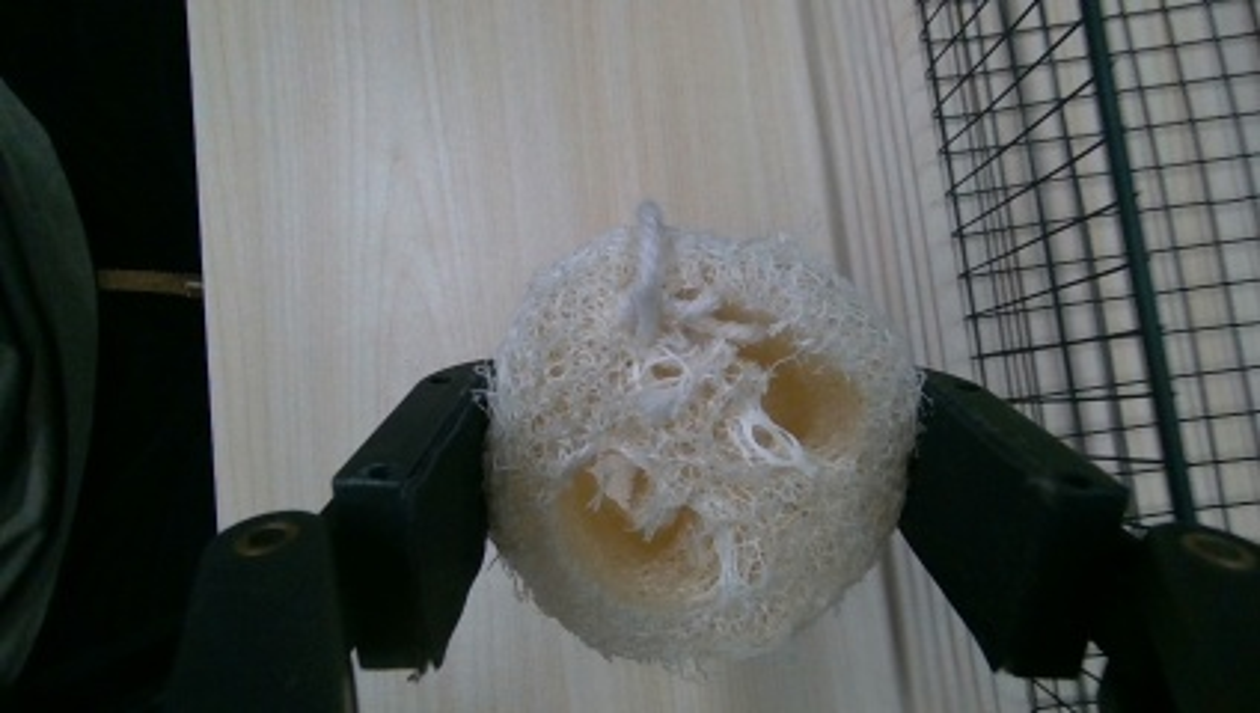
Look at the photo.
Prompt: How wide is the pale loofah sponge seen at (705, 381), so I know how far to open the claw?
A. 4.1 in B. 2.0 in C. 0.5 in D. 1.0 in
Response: B.

